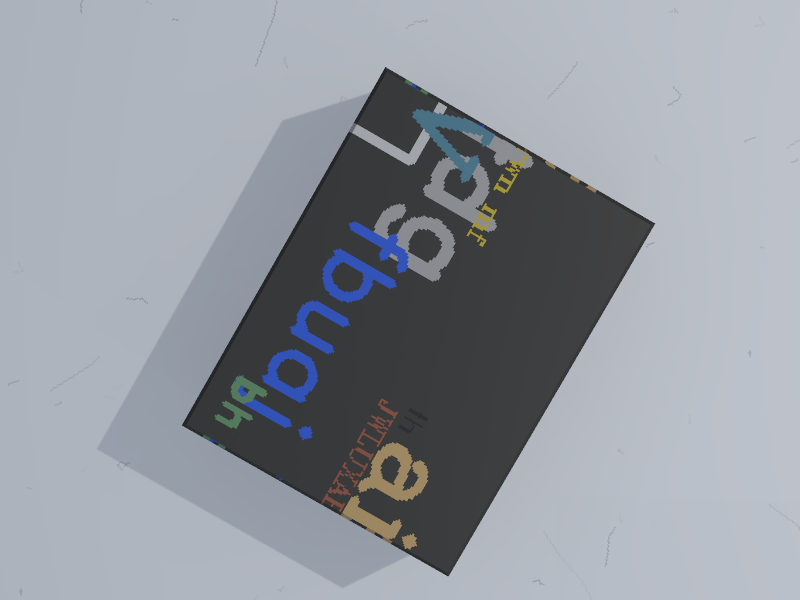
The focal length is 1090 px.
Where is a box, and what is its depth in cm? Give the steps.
Position in the image: (417, 322)
Endpoints: (316, 501), (520, 145)
Size in pixels = sqrt((520 - 316)**2 + (501 - 145)**2) = 410 px
True size ~ 8.2 cm
Depth = focal length * true size / size in pixels = 1090 * 8.2 / 410 = 21.8 cm
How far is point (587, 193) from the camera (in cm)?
21.5
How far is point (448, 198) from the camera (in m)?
0.215
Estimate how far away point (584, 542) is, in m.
0.248
